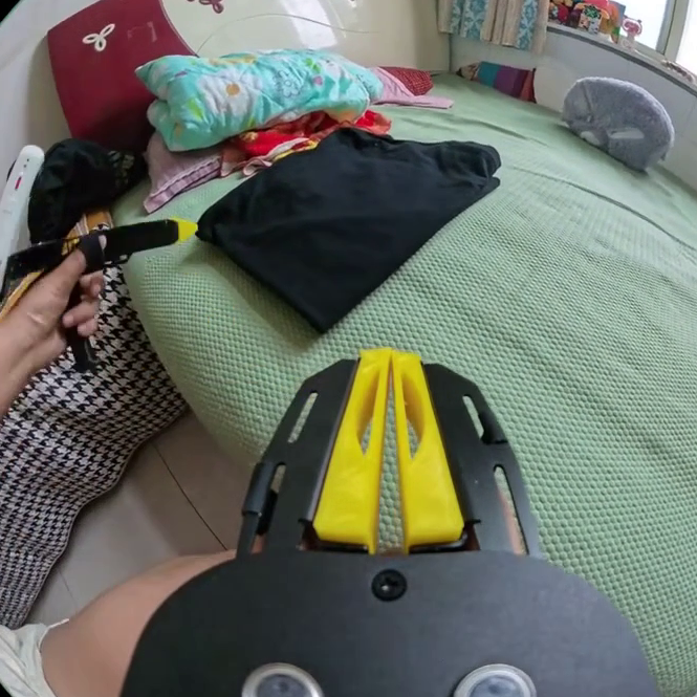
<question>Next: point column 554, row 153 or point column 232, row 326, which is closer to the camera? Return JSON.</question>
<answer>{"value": "point column 232, row 326"}</answer>
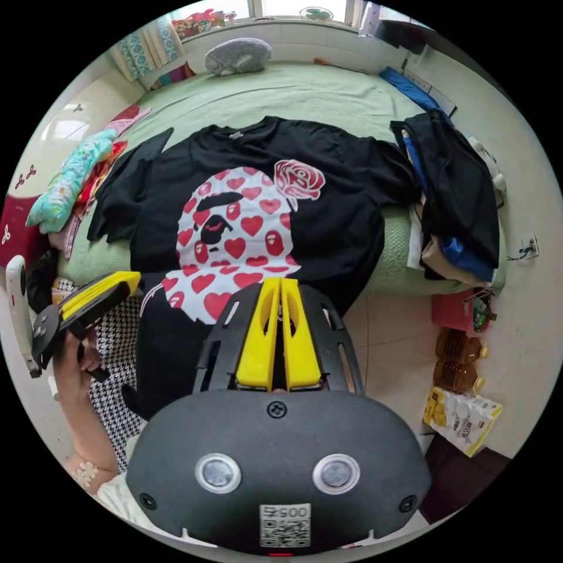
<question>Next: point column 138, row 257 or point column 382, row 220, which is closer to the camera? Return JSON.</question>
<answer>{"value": "point column 382, row 220"}</answer>
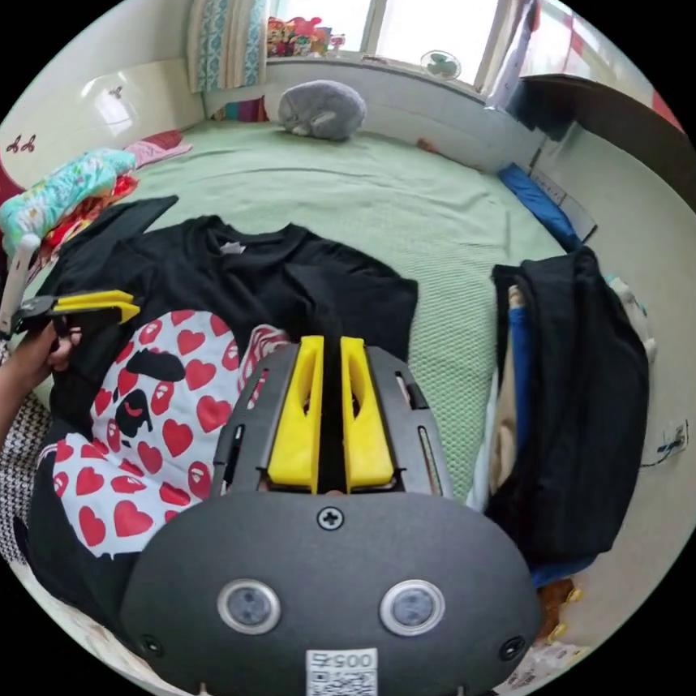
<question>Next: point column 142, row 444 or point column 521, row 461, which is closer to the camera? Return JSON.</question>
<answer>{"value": "point column 521, row 461"}</answer>
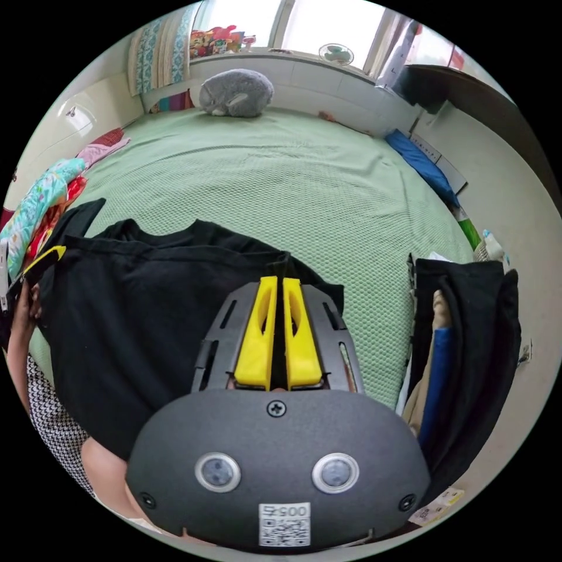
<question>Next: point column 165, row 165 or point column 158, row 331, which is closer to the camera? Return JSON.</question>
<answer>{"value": "point column 158, row 331"}</answer>
